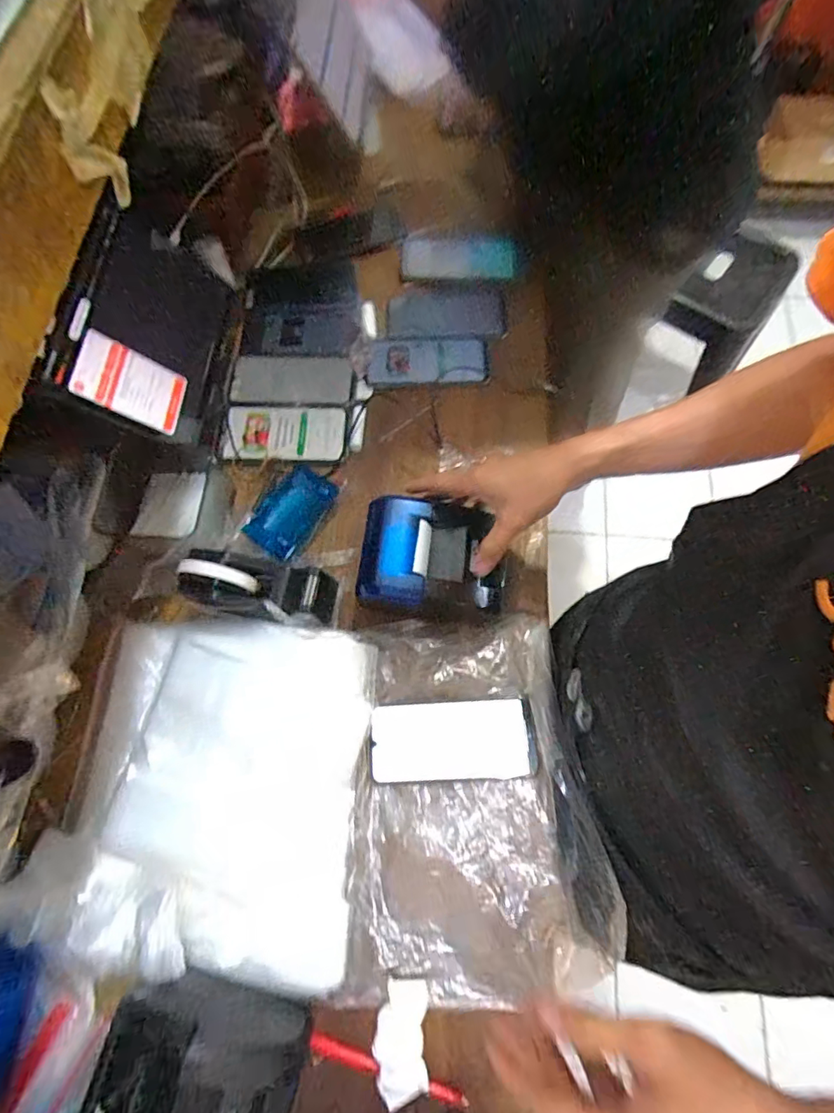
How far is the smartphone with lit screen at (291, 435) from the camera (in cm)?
65.2
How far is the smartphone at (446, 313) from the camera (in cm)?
71.3
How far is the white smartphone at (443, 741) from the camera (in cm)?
51.8
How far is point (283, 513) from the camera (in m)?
0.61
